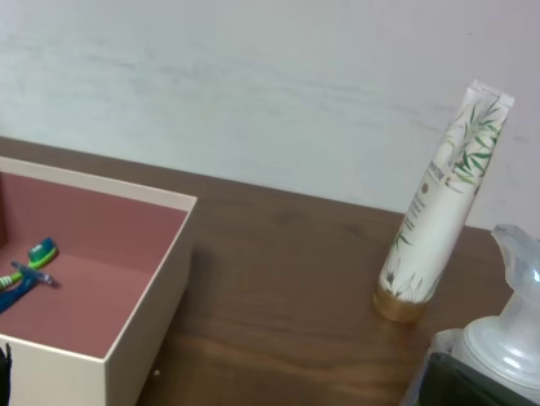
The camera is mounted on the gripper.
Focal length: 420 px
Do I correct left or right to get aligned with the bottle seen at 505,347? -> Right.
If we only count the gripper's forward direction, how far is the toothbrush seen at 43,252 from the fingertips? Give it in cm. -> ~27.1cm.
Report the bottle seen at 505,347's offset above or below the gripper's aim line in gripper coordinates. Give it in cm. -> 5.2cm down.
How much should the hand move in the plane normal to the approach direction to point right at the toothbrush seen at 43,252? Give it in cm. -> 15.9cm to the left; 10.8cm down.
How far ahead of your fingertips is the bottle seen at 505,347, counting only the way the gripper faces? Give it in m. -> ~0.075m.
